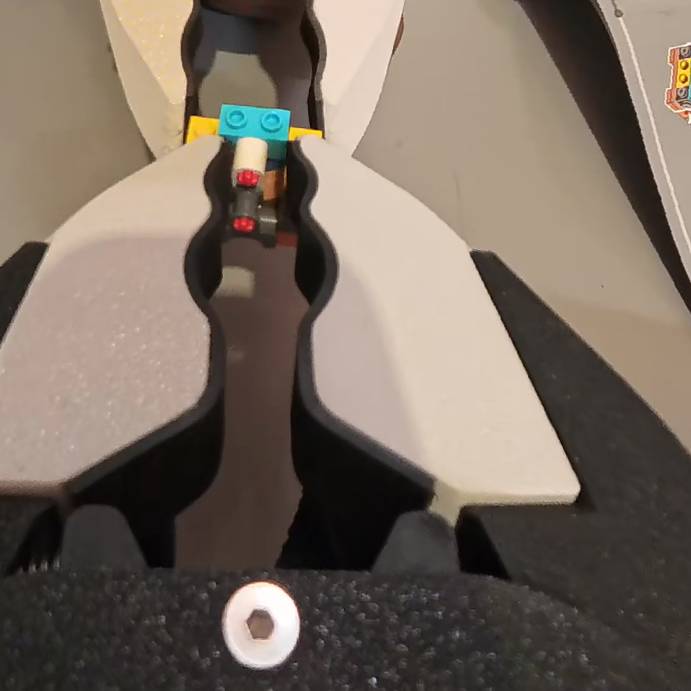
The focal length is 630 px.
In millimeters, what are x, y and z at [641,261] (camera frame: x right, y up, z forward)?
(104, 33, 244)

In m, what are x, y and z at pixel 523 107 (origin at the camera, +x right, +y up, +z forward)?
(0.071, 0.096, 0.250)

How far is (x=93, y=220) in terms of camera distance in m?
0.094

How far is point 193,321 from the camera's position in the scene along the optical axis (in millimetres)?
82

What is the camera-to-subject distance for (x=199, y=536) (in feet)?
0.685

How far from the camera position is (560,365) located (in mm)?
85

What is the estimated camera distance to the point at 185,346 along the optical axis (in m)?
0.080

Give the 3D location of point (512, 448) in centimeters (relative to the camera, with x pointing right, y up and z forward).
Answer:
(1.7, -1.0, 7.6)

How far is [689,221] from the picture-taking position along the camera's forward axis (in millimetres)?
234

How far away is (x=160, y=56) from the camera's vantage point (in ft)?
0.451

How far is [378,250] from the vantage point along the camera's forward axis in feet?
0.317

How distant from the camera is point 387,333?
85mm
